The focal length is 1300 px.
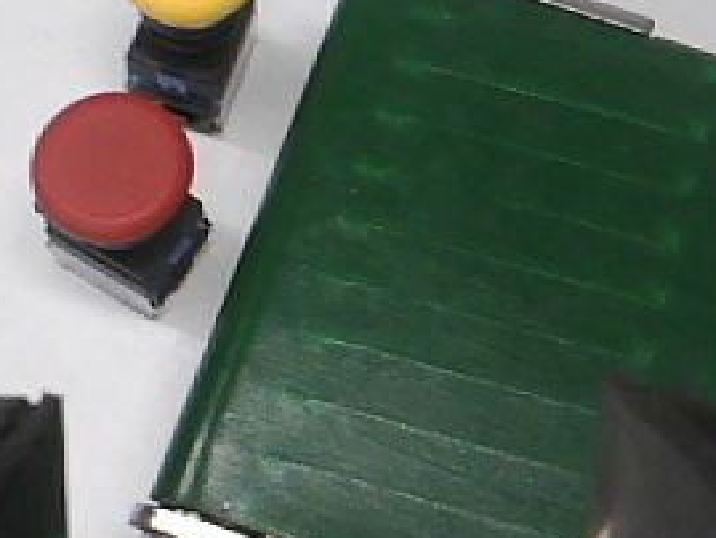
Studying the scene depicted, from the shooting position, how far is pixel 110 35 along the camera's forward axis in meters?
0.395

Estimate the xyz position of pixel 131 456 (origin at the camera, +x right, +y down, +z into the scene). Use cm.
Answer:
(-6.2, 5.1, 36.1)

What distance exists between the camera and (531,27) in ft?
1.086

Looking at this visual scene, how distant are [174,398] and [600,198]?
13.1 cm

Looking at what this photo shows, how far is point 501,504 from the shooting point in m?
0.298

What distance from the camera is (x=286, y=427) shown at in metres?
0.298

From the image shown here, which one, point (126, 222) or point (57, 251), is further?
point (57, 251)

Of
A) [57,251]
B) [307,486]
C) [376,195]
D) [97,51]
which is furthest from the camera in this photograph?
[97,51]

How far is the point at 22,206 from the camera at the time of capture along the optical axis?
377 mm

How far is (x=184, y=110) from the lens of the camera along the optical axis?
1.243 feet

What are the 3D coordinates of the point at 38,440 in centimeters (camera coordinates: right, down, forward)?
(-2.7, 1.4, 10.9)

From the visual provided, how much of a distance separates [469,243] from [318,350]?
0.045m

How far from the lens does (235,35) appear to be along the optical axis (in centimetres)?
35.5

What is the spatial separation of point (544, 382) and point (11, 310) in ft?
0.507

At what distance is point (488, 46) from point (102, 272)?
0.119m

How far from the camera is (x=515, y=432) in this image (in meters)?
0.303

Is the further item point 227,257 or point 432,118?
point 227,257

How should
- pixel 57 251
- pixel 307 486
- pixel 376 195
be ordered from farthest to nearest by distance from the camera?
pixel 57 251, pixel 376 195, pixel 307 486

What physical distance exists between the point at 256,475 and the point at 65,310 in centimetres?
10.3

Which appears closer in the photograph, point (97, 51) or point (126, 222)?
point (126, 222)

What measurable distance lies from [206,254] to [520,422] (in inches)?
4.60

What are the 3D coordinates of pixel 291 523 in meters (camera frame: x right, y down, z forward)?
(-0.015, 0.056, 0.292)

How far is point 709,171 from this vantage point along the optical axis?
1.066 feet
